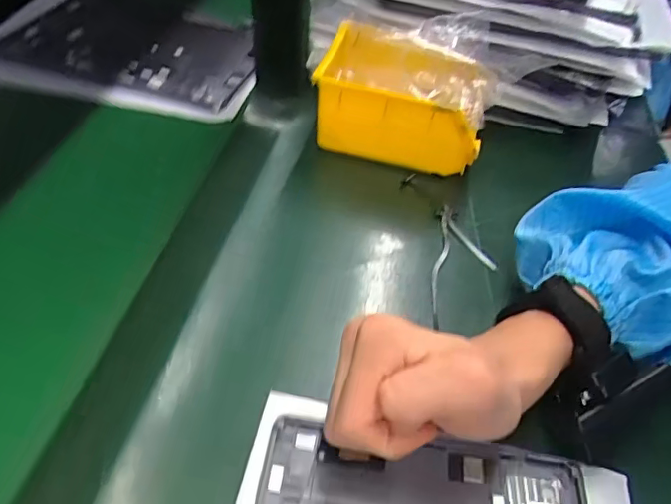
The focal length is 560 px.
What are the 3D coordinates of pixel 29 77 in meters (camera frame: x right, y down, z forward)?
(-0.291, -0.166, 0.532)

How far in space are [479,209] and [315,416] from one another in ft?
0.76

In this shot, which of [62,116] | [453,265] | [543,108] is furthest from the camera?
[62,116]

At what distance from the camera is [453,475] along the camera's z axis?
0.30 meters

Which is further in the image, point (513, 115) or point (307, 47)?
point (307, 47)

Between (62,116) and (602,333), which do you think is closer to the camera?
(602,333)

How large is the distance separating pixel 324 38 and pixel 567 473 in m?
0.42

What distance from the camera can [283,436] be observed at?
303mm

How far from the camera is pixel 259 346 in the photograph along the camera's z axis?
439mm

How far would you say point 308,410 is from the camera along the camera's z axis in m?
0.31

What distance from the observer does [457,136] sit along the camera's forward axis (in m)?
0.43

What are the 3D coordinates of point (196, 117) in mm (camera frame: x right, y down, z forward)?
(-128, -124, 516)

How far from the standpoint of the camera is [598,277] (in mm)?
326

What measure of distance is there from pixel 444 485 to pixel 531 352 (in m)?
0.08

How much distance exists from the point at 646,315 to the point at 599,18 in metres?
0.28

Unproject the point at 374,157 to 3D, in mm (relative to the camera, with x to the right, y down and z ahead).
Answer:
(33, -79, 472)

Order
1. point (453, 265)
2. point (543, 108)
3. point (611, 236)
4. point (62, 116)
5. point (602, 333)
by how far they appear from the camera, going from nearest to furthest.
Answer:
1. point (602, 333)
2. point (611, 236)
3. point (453, 265)
4. point (543, 108)
5. point (62, 116)

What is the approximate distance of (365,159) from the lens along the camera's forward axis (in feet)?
1.56

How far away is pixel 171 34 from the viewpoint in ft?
2.02

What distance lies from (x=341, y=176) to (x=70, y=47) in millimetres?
333

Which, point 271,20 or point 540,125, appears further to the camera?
point 271,20

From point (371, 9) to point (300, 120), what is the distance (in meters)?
0.12

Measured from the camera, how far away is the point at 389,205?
45.7cm
